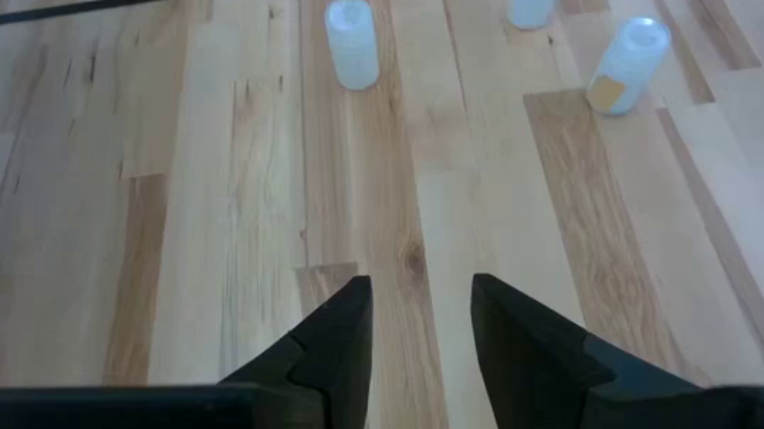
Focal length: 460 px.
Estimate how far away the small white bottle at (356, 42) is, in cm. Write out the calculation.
Physical size ≈ 3.3 cm
Edge pixels: (329, 47), (375, 39)
Size in pixels = √((375 - 329)² + (47 - 39)²) = 47 px
Depth = focal length × physical size / size in pixels = 460 × 3.3 / 47 = 32.3 cm
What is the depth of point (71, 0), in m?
0.423
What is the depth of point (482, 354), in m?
0.097
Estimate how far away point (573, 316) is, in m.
0.273
